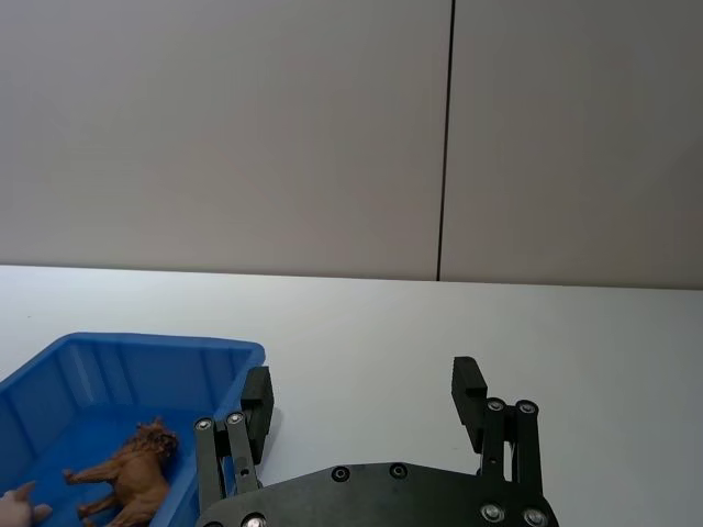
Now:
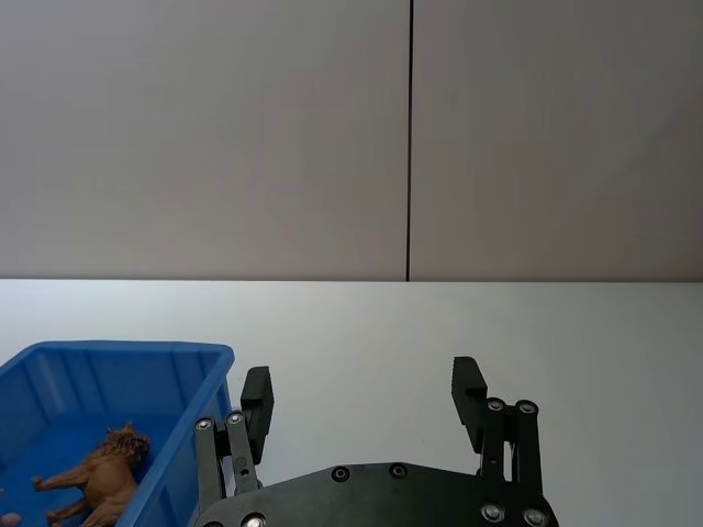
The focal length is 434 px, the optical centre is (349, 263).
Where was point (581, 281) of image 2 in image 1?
[622, 287]
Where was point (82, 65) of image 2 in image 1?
[118, 55]
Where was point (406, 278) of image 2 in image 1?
[437, 277]
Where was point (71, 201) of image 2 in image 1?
[103, 191]
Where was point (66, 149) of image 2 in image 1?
[99, 139]
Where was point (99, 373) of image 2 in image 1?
[129, 366]
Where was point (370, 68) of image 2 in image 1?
[408, 60]
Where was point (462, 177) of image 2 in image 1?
[500, 175]
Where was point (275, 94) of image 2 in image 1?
[309, 86]
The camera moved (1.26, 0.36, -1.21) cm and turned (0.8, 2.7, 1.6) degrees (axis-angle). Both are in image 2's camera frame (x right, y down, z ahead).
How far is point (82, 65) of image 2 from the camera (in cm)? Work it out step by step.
In image 1: (118, 55)
Lens distortion: small
Without the rotation = (118, 55) rotated by (-0.8, -2.7, -1.6) degrees = (87, 64)
Shift in x = 87 − 82 = 5 px, too small to triangulate
Depth by eye ≈ 53.2 cm
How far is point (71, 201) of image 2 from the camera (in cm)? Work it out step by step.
In image 1: (103, 191)
Lens distortion: small
Without the rotation = (103, 191) rotated by (-0.8, -2.7, -1.6) degrees = (74, 203)
Shift in x = 74 − 71 = 3 px, too small to triangulate
Depth by eye ≈ 60.5 cm
